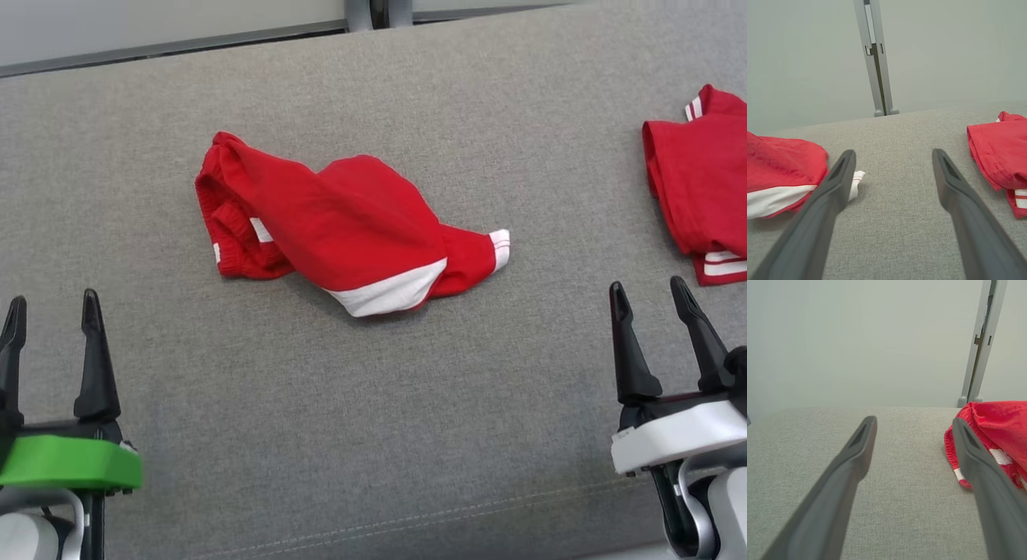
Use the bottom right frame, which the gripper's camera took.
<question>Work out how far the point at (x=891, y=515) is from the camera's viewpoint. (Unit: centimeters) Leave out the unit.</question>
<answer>22.5</answer>
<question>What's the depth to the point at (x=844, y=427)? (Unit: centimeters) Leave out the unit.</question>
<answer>38.2</answer>
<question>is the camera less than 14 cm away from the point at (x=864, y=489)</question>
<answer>no</answer>
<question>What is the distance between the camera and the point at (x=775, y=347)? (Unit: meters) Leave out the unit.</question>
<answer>0.753</answer>
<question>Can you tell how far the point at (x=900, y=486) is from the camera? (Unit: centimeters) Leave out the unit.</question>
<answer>25.8</answer>
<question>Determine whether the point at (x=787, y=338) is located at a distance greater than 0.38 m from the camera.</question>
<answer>yes</answer>
